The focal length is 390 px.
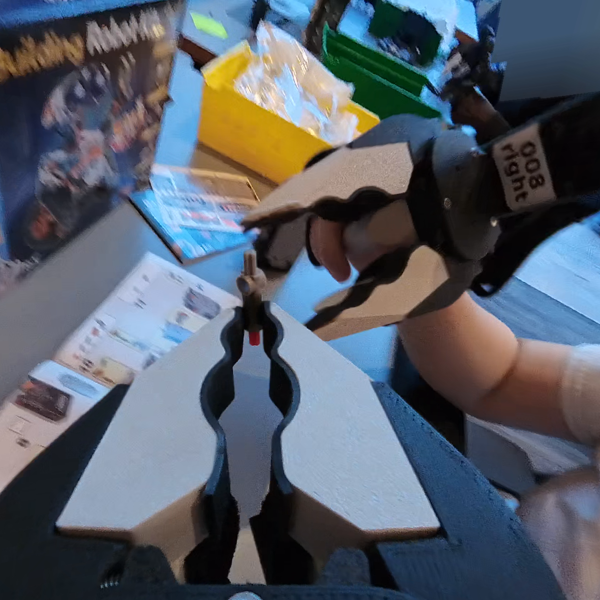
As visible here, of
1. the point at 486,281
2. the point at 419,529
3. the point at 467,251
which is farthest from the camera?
the point at 486,281

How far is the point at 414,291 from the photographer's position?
0.687ft

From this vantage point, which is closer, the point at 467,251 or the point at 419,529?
the point at 419,529

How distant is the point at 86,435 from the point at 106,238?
436mm

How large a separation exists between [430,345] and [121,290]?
1.110 feet

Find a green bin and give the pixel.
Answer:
(370, 74)

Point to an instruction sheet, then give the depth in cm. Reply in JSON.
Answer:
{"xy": [72, 393], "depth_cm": 30.3}

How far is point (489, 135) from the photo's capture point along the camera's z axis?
1183mm

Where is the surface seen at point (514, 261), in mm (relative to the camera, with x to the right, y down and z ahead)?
(646, -104, 1309)

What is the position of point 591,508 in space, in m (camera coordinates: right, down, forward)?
(0.251, 0.184, 0.352)

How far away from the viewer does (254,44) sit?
3.412ft

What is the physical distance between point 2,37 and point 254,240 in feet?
1.185

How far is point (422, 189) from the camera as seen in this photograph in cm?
22.7

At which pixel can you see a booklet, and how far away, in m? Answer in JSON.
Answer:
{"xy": [193, 205], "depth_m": 0.557}

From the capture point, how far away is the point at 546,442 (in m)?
1.683

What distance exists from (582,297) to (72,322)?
10.406ft

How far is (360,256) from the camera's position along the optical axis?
0.263 meters

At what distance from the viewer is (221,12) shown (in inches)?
42.93

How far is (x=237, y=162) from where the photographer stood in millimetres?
688
